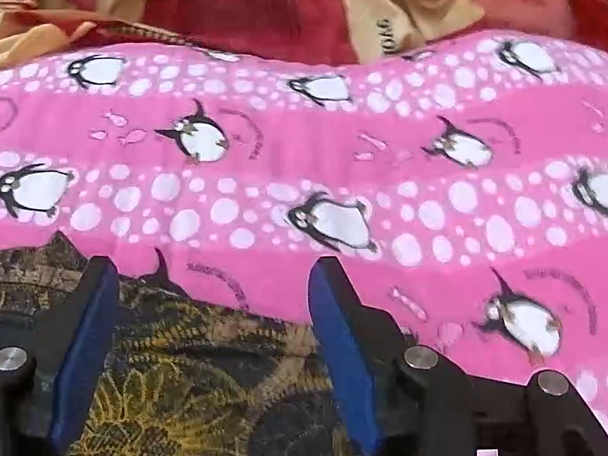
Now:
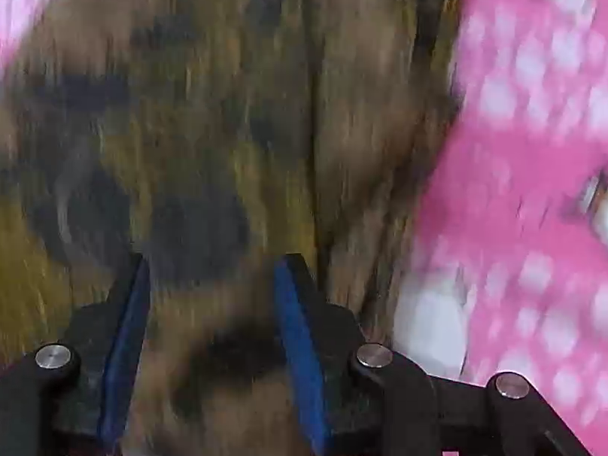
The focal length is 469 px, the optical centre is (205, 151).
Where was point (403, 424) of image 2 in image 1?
on the gripper
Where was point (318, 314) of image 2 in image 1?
on the gripper
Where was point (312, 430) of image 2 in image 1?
on the gripper
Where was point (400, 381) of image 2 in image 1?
on the gripper
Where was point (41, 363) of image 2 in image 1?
on the gripper
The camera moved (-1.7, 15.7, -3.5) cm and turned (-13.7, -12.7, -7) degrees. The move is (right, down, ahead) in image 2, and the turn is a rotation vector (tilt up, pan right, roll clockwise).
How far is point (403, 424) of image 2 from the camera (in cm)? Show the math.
Match in image 1: it moves with the camera, so can't triangulate
Depth by eye ≈ 5.7 cm
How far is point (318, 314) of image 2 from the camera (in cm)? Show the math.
Match in image 1: it moves with the camera, so can't triangulate
Depth by eye ≈ 8.9 cm
